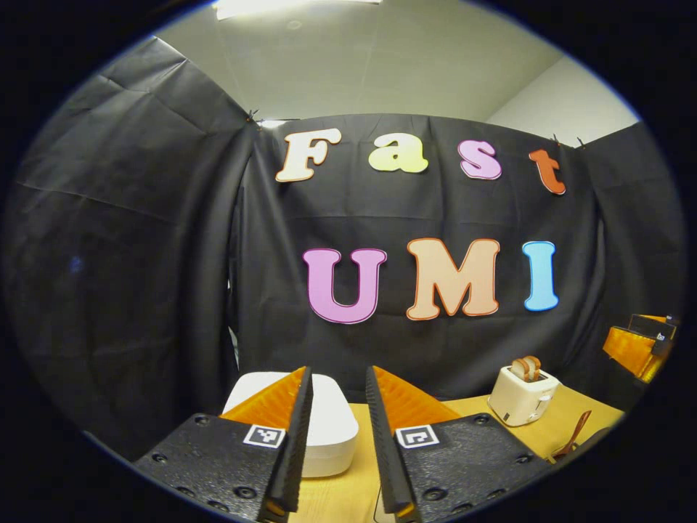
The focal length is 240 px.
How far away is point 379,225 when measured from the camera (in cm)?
76.0

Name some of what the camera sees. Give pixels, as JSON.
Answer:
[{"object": "brown wooden utensil", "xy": [577, 430]}, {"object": "wooden table", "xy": [342, 494]}, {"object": "white rice cooker", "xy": [331, 428]}, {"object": "cream toaster", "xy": [520, 396]}]

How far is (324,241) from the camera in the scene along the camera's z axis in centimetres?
81.0

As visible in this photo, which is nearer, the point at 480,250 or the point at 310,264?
the point at 480,250

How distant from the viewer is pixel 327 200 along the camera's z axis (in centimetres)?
82.2

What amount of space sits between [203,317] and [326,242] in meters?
0.521

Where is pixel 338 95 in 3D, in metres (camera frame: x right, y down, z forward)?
(-0.041, -0.990, 0.923)

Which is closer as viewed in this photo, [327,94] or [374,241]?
[374,241]

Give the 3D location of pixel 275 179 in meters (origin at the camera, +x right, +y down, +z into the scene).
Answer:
(-0.300, -0.387, 0.876)

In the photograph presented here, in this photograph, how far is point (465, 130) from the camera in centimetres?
75.3

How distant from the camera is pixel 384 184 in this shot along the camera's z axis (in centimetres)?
78.1

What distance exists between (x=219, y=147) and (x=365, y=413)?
116.6 cm

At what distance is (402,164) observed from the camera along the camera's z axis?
77.6cm

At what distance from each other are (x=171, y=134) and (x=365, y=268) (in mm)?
791

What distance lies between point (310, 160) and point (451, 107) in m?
1.080

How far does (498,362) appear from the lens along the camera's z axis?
646mm

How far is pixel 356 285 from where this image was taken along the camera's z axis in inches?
30.42

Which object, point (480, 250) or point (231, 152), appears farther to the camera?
point (231, 152)
